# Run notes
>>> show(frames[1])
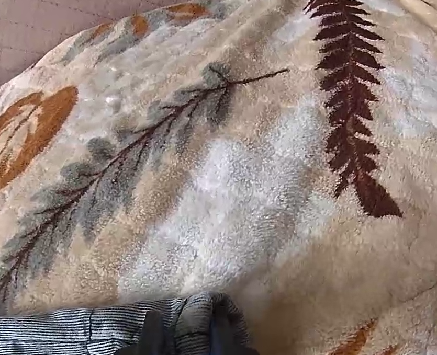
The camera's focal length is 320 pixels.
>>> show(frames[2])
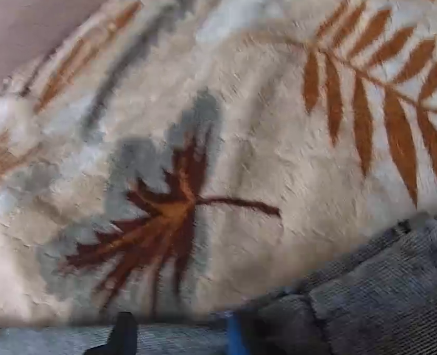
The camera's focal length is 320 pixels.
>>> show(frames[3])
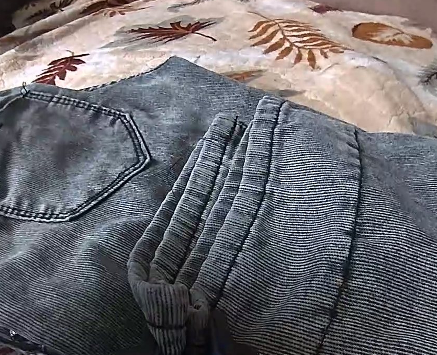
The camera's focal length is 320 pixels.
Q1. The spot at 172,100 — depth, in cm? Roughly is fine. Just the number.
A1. 24

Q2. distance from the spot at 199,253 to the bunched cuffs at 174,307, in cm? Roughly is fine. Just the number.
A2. 4

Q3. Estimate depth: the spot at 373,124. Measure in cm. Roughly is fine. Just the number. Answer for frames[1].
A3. 17

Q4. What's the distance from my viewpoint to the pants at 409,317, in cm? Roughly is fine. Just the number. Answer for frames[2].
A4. 8

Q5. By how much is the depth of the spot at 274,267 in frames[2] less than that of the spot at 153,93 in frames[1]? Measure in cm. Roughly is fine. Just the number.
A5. 8

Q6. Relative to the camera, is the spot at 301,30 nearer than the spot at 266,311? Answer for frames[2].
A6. No.

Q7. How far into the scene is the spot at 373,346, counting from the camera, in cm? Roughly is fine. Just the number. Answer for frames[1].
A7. 11

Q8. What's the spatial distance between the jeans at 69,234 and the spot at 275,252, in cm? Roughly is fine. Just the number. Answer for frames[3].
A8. 10

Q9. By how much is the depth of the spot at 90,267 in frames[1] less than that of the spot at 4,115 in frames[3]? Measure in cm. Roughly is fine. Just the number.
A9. 5

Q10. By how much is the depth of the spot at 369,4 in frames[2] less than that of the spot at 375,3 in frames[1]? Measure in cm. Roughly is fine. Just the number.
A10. 6

